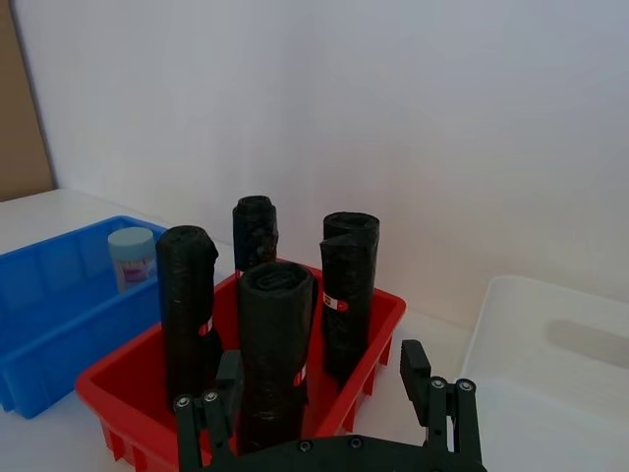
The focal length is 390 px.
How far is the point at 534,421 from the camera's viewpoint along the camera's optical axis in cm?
34.0

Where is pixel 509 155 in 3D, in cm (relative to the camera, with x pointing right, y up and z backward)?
(19.2, 7.9, -37.6)

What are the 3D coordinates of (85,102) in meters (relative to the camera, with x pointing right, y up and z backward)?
(-0.402, 0.236, -0.676)

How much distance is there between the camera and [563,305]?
0.34 metres

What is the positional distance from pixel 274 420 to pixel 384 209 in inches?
11.19

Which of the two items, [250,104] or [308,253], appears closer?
[250,104]

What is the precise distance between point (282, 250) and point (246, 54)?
0.27 metres

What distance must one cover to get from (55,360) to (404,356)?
30.2 cm

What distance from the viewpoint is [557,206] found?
37.1 cm

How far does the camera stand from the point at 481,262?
1.417ft

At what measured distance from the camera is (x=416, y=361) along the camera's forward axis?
153 millimetres

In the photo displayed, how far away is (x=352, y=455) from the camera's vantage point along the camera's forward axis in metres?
0.11

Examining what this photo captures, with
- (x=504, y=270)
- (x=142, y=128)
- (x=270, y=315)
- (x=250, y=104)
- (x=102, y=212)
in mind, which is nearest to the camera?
(x=270, y=315)

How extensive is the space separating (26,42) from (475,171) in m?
0.80

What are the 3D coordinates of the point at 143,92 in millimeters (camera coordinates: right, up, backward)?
(-262, 223, -596)

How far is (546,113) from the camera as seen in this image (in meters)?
0.35

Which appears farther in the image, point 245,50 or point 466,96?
point 245,50

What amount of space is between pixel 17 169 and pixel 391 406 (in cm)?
80.5

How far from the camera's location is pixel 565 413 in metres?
0.35

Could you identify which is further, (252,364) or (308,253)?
(308,253)

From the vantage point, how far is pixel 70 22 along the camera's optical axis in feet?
2.03

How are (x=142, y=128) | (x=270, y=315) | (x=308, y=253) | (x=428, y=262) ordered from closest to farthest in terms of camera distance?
(x=270, y=315) < (x=428, y=262) < (x=308, y=253) < (x=142, y=128)

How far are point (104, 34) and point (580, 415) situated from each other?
774 mm
